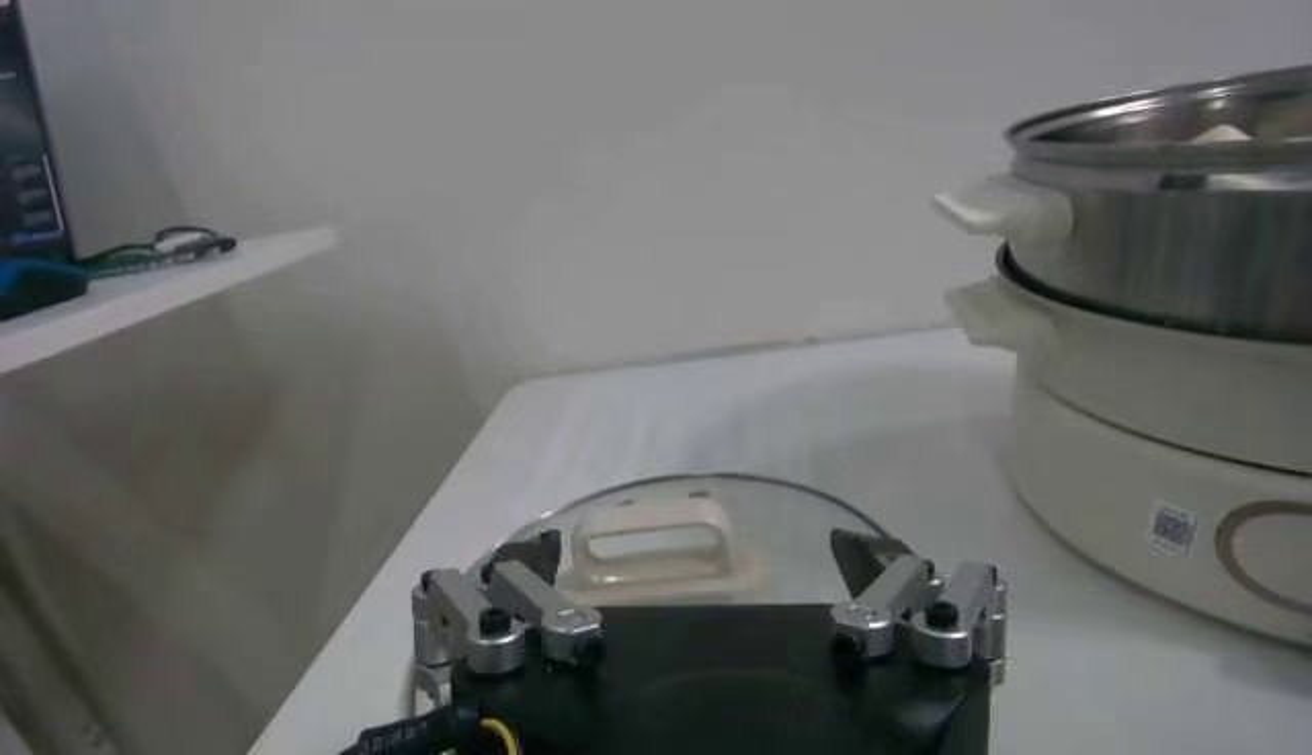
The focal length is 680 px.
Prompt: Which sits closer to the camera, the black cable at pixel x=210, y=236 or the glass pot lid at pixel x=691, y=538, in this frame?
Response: the glass pot lid

